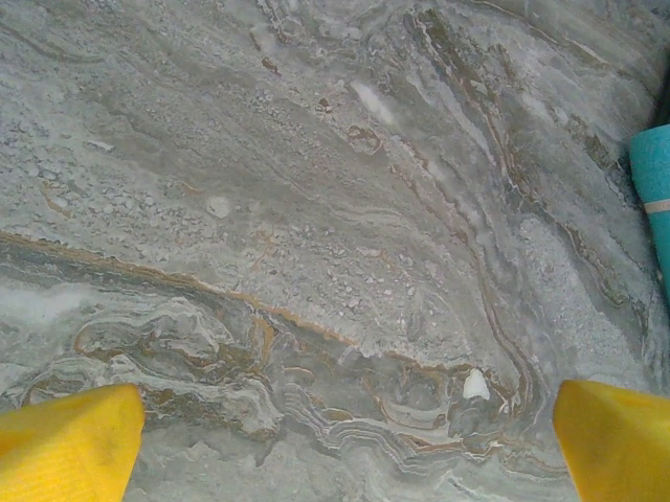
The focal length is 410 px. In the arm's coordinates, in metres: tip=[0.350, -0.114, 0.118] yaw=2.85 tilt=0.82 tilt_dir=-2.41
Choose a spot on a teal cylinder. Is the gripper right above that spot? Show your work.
Teal cylinder: pixel (650, 145)
Spot straight below the gripper: (233, 377)
Error right in the picture: about 0.338 m
Error up in the picture: about 0.179 m
Picture right, in the arm's axes = (cos(yaw), sin(yaw)) = (cos(2.85), sin(2.85)) = (-0.958, 0.287)
Picture up, in the arm's axes = (-sin(yaw), cos(yaw)) = (-0.287, -0.958)
Move = error right * picture right + error up * picture up = 0.338 * (-0.958, 0.287) + 0.179 * (-0.287, -0.958) = (-0.375, -0.074) m
Target = tip + move = (0.350, -0.114) + (-0.375, -0.074) = (-0.025, -0.188) m
Distance to move = sqrt((-0.375)^2 + (-0.074)^2) = 0.382 m
Lined up (within 0.02 m)? 0.382 >= 0.02, so no
